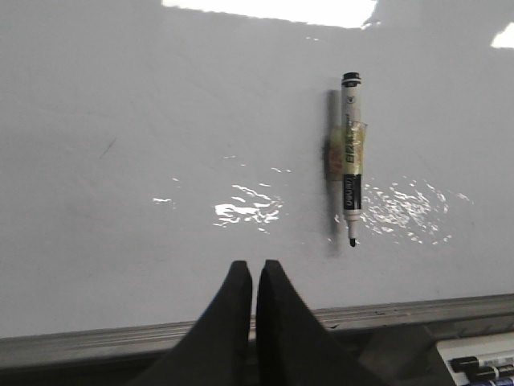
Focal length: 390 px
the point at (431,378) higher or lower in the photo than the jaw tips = Lower.
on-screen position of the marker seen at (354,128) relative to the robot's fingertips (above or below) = Above.
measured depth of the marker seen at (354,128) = 30.9 centimeters.
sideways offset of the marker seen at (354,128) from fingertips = Right: 7.9 centimeters.
